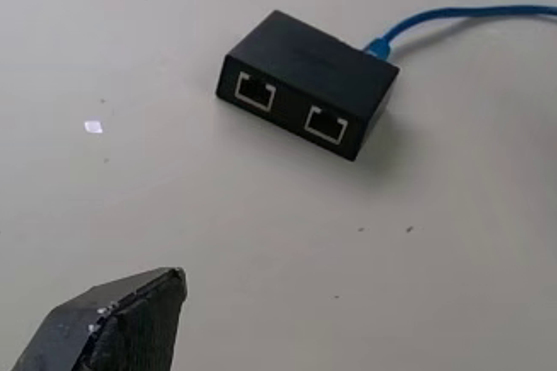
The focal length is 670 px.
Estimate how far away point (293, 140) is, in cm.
23.4
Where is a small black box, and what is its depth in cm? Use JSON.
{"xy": [298, 77], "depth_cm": 23.4}
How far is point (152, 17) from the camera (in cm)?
25.9
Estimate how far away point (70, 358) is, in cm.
6.8
